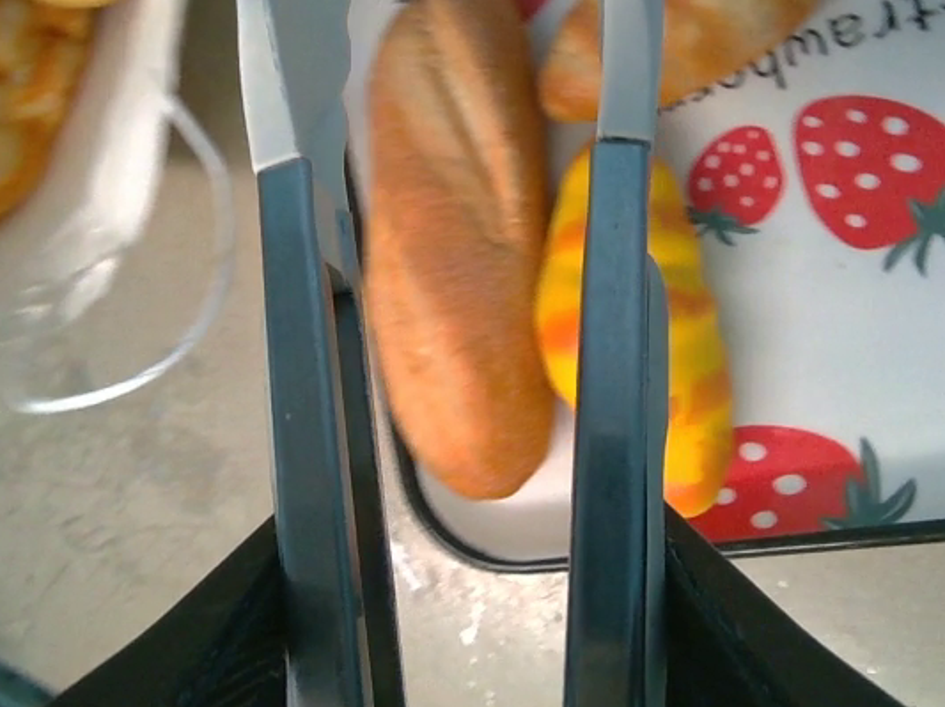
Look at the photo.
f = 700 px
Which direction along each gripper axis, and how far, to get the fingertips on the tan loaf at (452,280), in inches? 0.3 inches to the left, 1.2 inches down and 5.4 inches forward
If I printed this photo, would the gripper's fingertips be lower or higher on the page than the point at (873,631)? higher
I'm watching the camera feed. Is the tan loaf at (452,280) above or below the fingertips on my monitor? above
